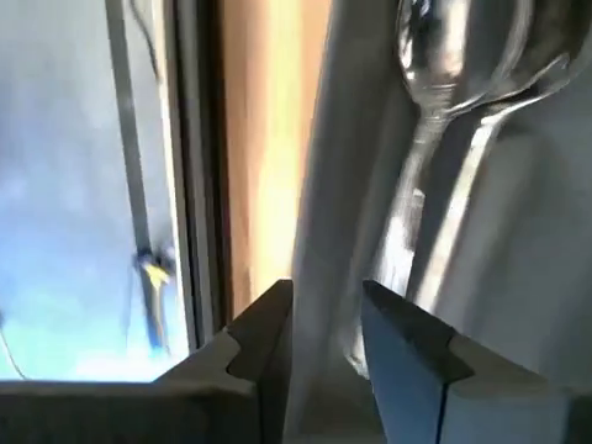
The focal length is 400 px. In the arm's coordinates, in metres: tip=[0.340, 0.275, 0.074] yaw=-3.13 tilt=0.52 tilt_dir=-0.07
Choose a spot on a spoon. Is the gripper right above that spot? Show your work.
Spoon: at (480, 62)
Going straight down, the gripper lands at: (402, 228)
Error right in the picture ≈ 0.023 m
Error up in the picture ≈ 0.063 m
Picture right, in the arm's axes = (cos(yaw), sin(yaw)) = (cos(-3.13), sin(-3.13)) = (-1.000, -0.012)
Picture up, in the arm's axes = (-sin(yaw), cos(yaw)) = (0.012, -1.000)
Move = error right × picture right + error up × picture up = 0.023 × (-1.000, -0.012) + 0.063 × (0.012, -1.000) = (-0.022, -0.063) m
Target = tip + move = (0.340, 0.275) + (-0.022, -0.063) = (0.318, 0.212) m
Length of the move = √((-0.022)² + (-0.063)²) = 0.067 m
Lined up (within 0.02 m)? 0.067 ≥ 0.02, so no
